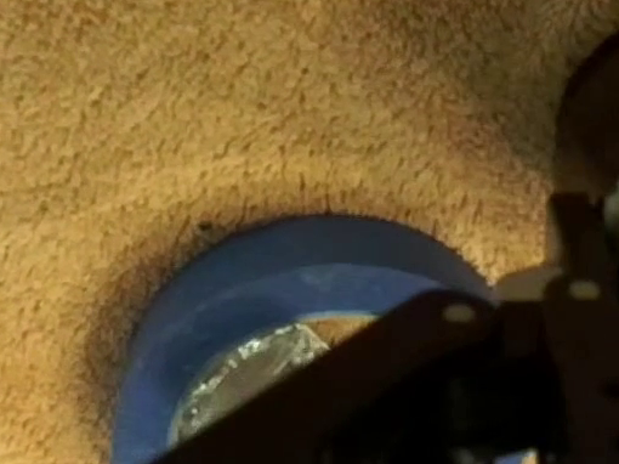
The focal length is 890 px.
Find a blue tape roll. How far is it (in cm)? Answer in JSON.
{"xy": [308, 266], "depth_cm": 20.8}
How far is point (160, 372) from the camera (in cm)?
21.0
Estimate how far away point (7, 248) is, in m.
0.218
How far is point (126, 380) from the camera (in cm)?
21.0
